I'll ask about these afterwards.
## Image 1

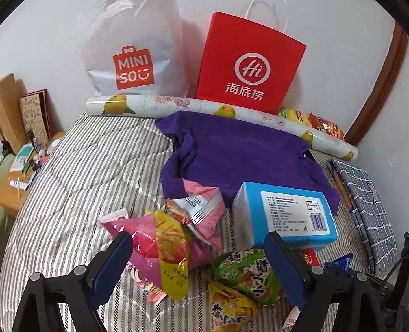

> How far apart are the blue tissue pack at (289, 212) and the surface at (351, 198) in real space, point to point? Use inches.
11.6
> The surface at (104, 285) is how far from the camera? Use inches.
2.3
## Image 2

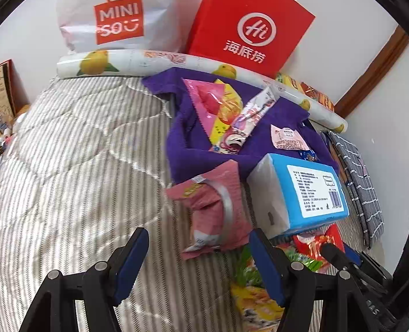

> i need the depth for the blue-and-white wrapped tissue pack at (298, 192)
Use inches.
6.7
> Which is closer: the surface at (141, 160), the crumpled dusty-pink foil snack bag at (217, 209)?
crumpled dusty-pink foil snack bag at (217, 209)
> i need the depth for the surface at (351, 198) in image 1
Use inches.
13.1
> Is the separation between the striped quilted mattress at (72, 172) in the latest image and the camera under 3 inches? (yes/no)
no
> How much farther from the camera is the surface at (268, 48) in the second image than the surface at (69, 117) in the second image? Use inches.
4.8
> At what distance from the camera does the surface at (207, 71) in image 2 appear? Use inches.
12.0
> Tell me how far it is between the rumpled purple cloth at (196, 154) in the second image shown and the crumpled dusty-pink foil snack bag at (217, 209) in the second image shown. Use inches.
2.5
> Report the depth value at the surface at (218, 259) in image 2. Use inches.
6.4
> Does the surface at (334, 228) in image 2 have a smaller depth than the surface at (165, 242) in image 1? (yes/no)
no
